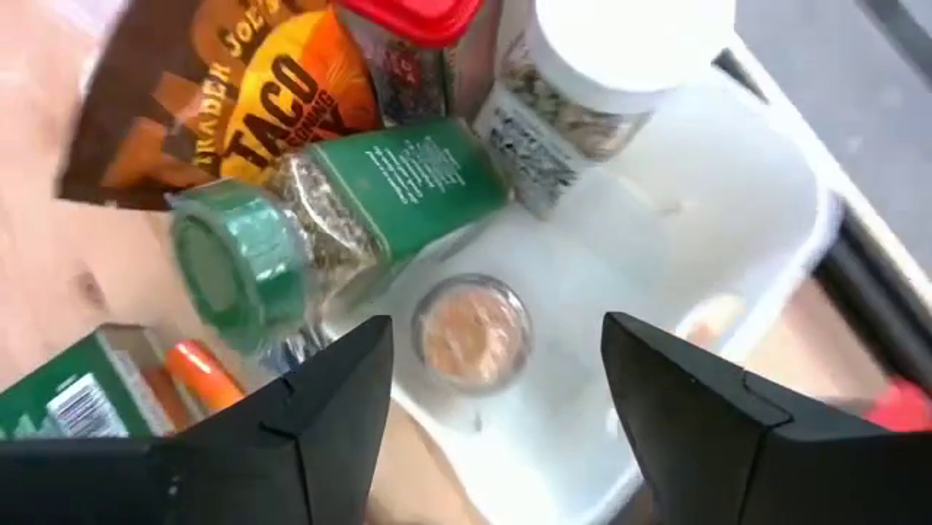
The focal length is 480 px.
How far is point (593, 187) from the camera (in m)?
0.21
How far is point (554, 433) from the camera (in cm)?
19.5
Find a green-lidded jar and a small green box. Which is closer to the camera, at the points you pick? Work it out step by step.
Green-lidded jar: at (293, 247), depth ≈ 10.7 cm
Small green box: at (85, 398), depth ≈ 17.0 cm
Depths: 10.7 < 17.0
Answer: green-lidded jar
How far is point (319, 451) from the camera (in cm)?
6.5
